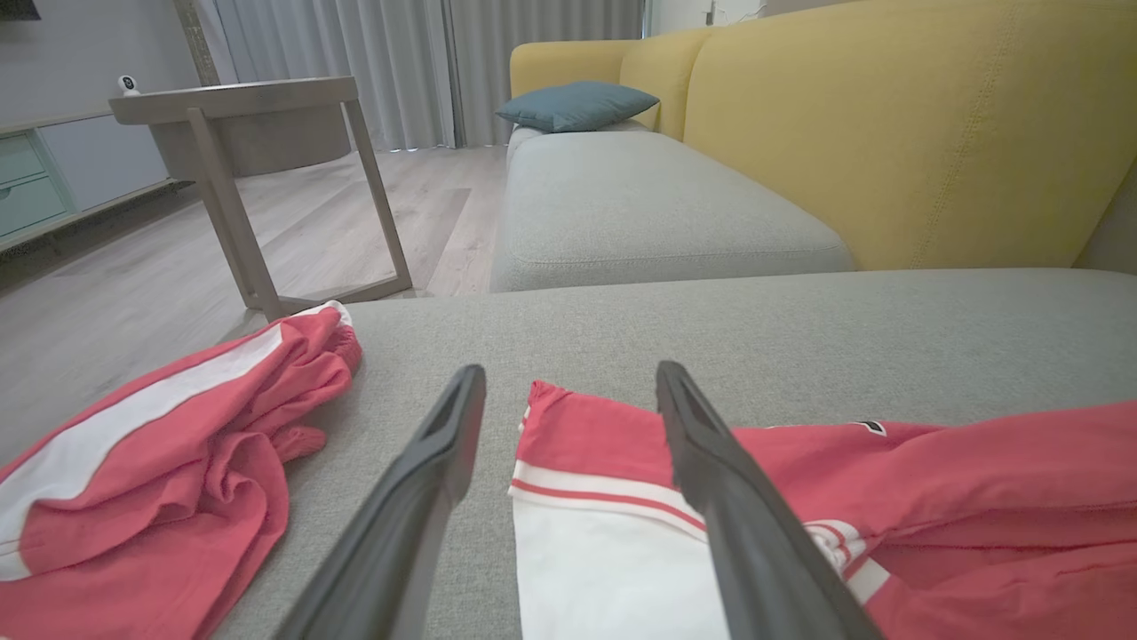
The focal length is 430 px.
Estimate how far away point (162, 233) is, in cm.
187.6
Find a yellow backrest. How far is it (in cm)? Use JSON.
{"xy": [929, 116], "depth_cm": 55.8}
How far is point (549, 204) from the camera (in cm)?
76.9
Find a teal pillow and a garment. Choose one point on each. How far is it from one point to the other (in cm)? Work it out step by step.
Teal pillow: at (582, 105), depth: about 157.1 cm
Garment: at (144, 496), depth: about 20.3 cm
Gap across the image: about 96.5 cm
Depth gap = 157.1 - 20.3 = 136.8 cm
Straight-line distance = sqrt(gap across the image^2 + depth gap^2) = sqrt(96.5^2 + 136.8^2) = 167.4 cm
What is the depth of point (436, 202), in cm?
214.2
